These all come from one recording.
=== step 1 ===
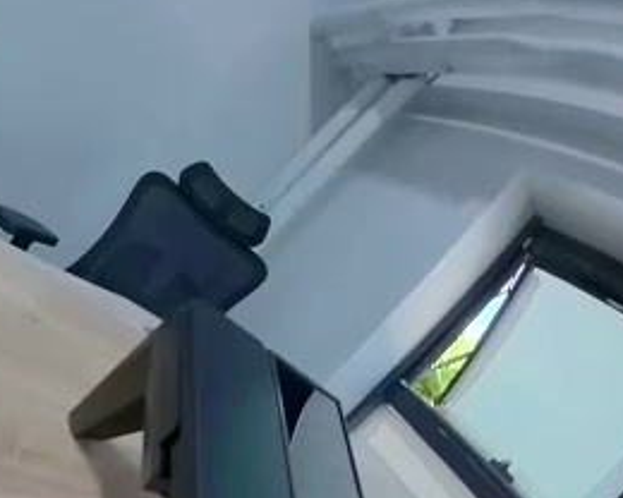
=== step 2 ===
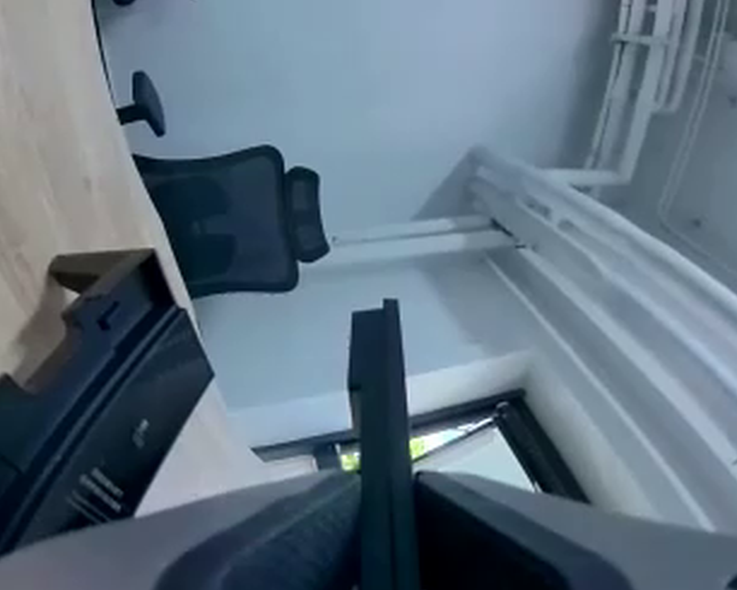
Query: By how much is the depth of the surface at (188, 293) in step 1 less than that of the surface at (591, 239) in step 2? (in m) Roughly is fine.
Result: 0.4 m.
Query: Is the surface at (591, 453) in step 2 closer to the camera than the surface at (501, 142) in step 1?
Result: Yep.
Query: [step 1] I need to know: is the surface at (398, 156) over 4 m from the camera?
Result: Nope.
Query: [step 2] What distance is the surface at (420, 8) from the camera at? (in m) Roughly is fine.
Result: 1.4 m.
